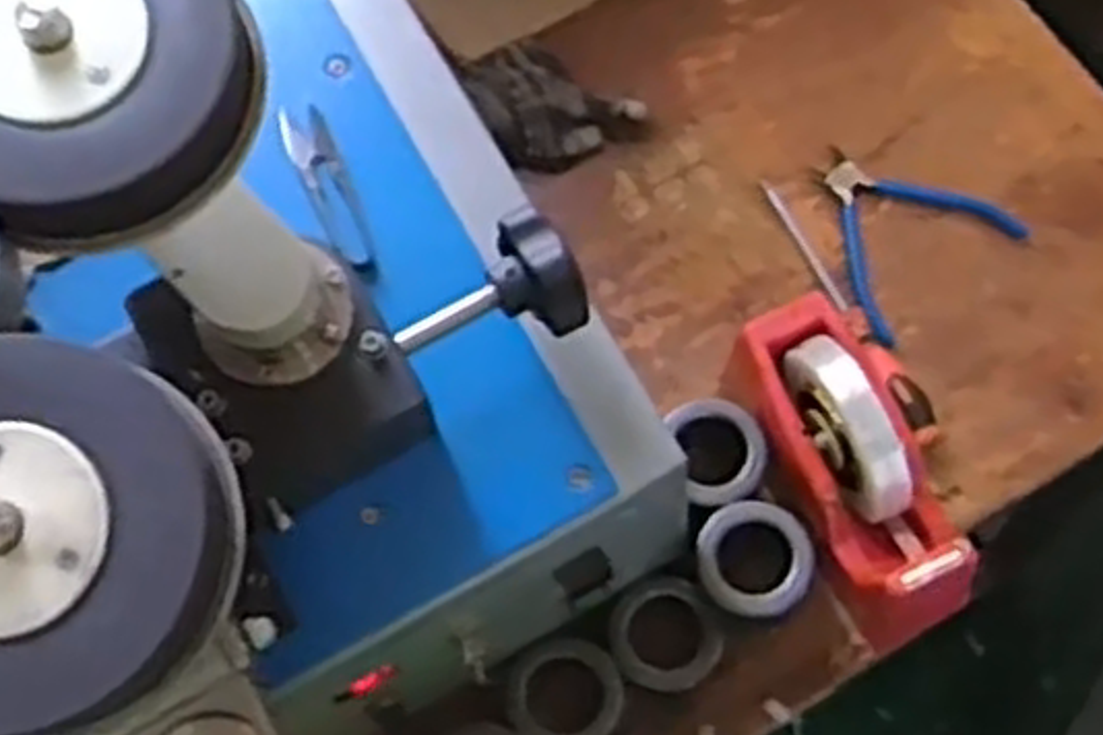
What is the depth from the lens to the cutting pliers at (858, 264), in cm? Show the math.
Edges: (867, 333), (1016, 216)
Physical span across the view: about 13.2 cm
Span in the image = sqrt((1016 - 867)^2 + (333 - 216)^2) = 189 px
Focal length: about 1400 px
Distance = focal length * physical span / span in the image = 1400 * 13.2 / 189 = 97.8 cm
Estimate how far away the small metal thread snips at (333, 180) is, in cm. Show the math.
Edges: (294, 109), (369, 276)
Physical span across the view: about 9.6 cm
Span in the image = sqrt((369 - 294)^2 + (276 - 109)^2) = 183 px
Distance = focal length * physical span / span in the image = 1400 * 9.6 / 183 = 73.4 cm
